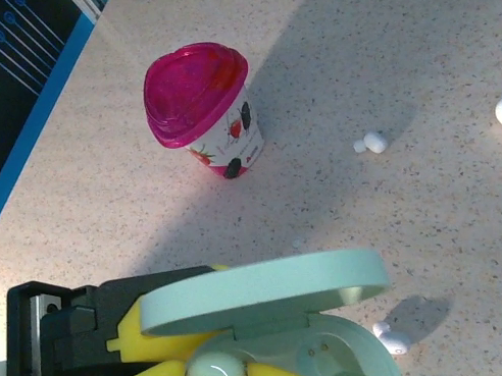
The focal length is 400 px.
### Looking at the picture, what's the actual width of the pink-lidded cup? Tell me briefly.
3.6 in, roughly.

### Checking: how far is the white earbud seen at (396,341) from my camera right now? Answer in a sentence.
I'd say 10.7 in.

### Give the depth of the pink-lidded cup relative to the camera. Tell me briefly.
12.6 in.

